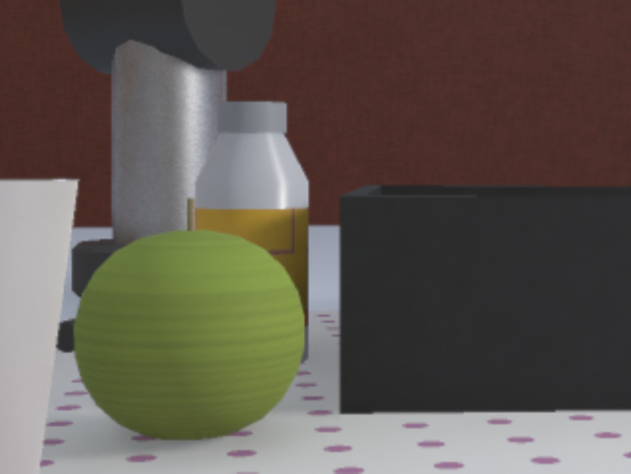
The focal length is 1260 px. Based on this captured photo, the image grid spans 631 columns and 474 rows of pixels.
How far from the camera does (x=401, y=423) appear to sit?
42.0 centimetres

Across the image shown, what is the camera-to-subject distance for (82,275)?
0.83 metres

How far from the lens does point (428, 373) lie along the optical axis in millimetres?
435

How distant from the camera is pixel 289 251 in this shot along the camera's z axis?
0.55 metres

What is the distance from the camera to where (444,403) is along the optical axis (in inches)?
17.12

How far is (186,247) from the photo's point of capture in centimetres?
38.5

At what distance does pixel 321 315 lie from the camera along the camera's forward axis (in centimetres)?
72.8

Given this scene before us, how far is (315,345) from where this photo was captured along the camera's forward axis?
1.990 ft

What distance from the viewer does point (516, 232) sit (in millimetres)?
430
